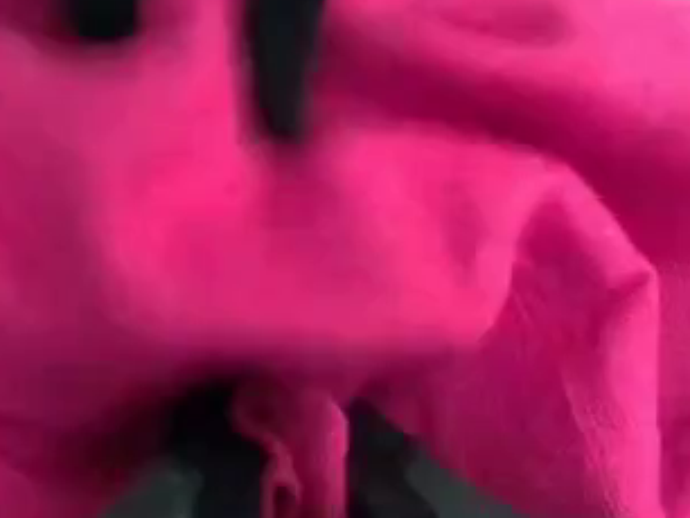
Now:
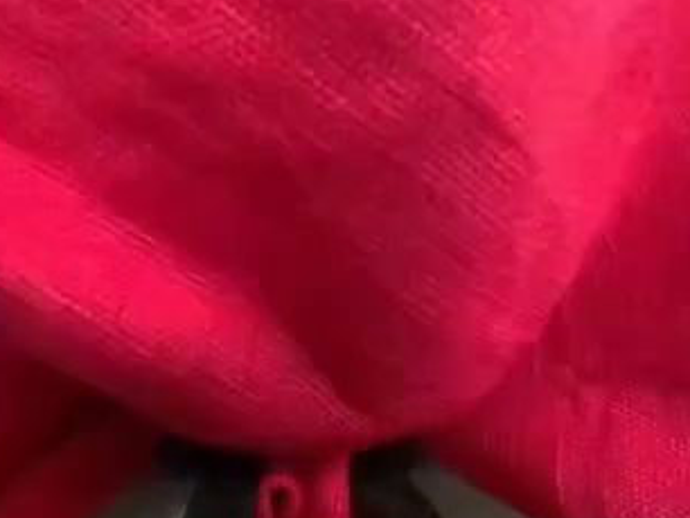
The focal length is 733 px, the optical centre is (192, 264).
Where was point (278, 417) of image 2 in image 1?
moved
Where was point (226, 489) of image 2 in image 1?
on the gripper
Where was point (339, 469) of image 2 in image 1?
on the gripper
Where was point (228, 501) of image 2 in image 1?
on the gripper
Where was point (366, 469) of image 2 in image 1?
on the gripper
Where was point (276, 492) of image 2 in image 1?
on the gripper
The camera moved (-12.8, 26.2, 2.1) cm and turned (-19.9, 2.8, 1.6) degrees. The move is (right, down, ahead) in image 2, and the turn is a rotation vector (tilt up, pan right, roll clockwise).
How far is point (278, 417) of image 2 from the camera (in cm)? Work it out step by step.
In image 1: it moved, so can't triangulate
Depth ~ 7.3 cm
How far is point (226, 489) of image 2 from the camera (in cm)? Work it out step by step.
In image 1: it moves with the camera, so can't triangulate
Depth ~ 6.7 cm
